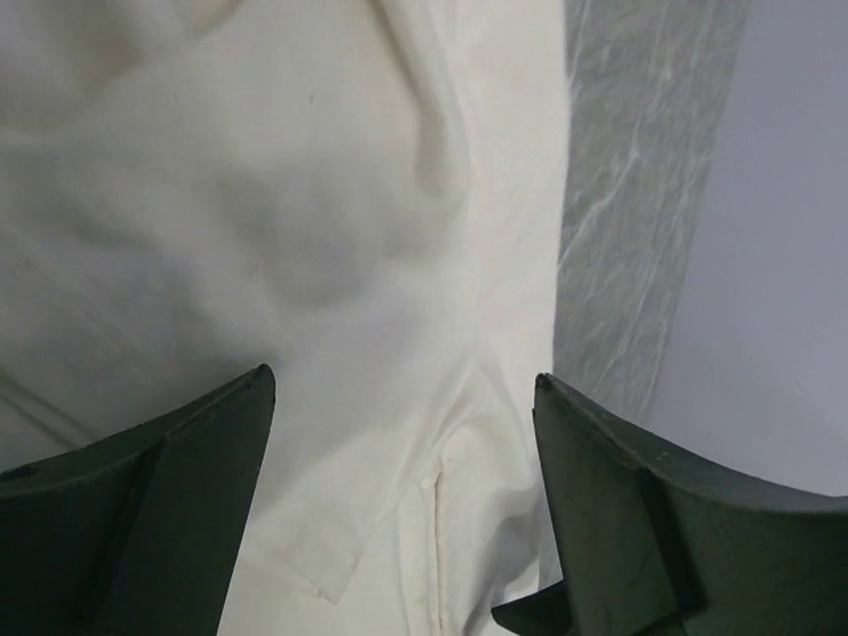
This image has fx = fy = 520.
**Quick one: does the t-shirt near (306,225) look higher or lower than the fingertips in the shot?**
Higher

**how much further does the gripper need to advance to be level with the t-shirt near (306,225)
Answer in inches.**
1.7

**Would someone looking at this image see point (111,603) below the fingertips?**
Yes

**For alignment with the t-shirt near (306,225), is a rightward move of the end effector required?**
No

